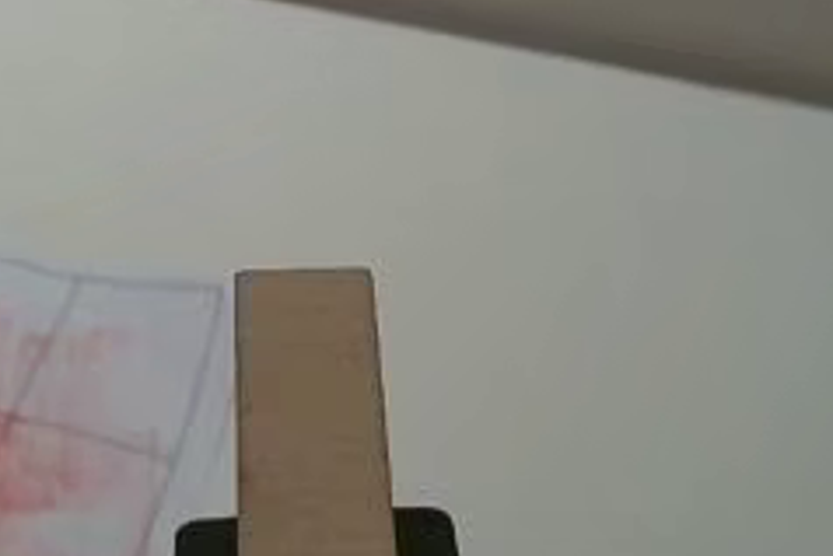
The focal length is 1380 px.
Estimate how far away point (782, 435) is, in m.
0.292
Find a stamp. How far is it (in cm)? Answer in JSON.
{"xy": [316, 435], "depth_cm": 16.9}
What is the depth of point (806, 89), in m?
0.369
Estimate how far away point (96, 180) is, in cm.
32.0
